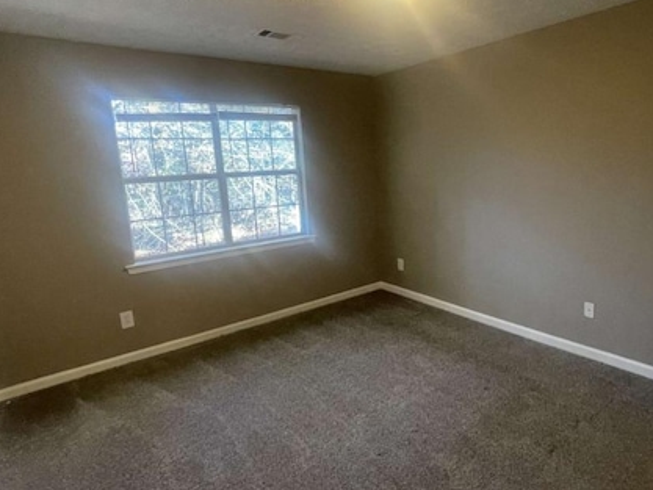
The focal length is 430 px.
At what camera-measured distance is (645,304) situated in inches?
98.8

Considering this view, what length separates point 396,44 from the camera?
3.16 meters

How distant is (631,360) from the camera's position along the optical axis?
2623 mm

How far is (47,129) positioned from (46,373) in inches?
64.3

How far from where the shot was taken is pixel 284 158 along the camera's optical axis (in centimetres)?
401

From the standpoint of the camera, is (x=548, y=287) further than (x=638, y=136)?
Yes

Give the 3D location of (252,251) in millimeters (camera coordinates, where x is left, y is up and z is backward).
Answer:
(627, -52, -3851)

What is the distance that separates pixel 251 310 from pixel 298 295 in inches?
19.1

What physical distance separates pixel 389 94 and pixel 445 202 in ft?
4.07

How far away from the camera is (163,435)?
2.43m

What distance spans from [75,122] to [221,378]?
1.97 metres

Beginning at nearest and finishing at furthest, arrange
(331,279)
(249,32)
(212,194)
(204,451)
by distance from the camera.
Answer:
1. (204,451)
2. (249,32)
3. (212,194)
4. (331,279)

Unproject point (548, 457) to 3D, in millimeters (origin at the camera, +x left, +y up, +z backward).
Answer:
(-1061, -1009, -1944)

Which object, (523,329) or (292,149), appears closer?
(523,329)

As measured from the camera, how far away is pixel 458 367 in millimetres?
2873

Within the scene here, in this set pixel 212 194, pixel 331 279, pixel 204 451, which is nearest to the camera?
pixel 204 451

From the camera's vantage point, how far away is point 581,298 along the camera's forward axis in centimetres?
285

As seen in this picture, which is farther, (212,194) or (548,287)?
(212,194)

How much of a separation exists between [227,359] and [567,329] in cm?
252

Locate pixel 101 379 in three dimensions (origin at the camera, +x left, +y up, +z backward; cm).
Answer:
(154, -93, -314)

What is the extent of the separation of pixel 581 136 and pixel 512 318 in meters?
1.49

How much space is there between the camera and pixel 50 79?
9.57ft

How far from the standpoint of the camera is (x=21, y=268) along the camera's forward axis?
2.96 m
